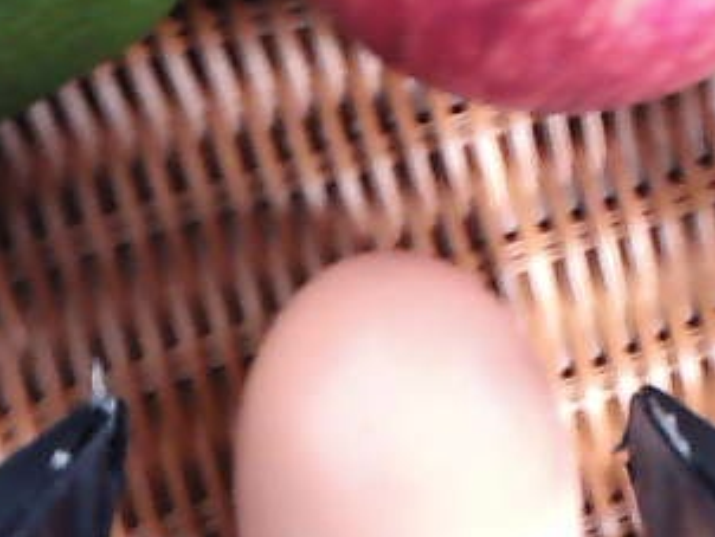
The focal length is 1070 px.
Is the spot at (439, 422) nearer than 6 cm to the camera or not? no
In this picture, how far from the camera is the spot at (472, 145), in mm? approx. 158 mm
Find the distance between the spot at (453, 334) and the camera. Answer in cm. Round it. approx. 13 cm
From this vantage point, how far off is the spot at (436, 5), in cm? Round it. approx. 10 cm
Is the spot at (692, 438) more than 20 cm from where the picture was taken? no
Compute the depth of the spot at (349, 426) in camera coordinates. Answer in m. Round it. approx. 0.13 m
